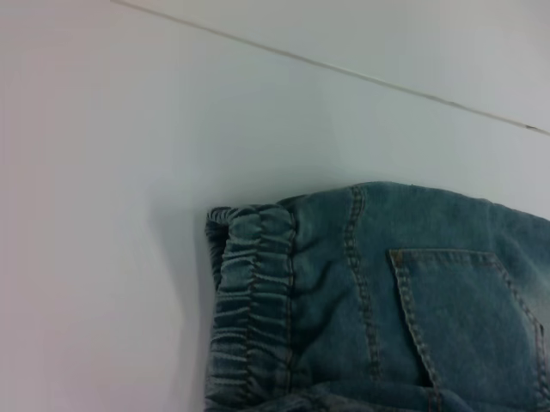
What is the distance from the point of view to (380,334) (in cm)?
31.8

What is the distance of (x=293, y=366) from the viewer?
27.5 centimetres

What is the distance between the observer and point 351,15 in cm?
44.4

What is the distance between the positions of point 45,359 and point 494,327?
0.292 m

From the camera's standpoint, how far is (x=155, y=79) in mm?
316

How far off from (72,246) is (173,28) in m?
0.159

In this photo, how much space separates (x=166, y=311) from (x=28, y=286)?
0.221ft

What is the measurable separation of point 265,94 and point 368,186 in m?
0.094

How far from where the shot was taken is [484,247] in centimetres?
40.3

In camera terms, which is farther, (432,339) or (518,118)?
(518,118)

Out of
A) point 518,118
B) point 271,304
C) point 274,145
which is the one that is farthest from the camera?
point 518,118

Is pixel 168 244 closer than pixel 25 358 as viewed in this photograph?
No

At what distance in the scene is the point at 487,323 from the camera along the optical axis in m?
0.371

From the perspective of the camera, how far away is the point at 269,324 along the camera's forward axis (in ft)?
0.920

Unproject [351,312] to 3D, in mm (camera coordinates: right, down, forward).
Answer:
(48, 62, 309)

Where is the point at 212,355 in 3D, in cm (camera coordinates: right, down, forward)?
(-2.9, 7.5, 26.6)

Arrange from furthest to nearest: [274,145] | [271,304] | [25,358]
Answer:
[274,145]
[271,304]
[25,358]

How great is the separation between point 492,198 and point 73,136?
0.336m

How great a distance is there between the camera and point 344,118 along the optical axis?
1.284 ft

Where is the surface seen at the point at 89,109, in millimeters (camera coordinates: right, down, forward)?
(-98, -54, 287)

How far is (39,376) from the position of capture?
23.8 centimetres

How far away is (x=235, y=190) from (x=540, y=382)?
25.6 cm

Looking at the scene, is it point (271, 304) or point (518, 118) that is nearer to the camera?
point (271, 304)
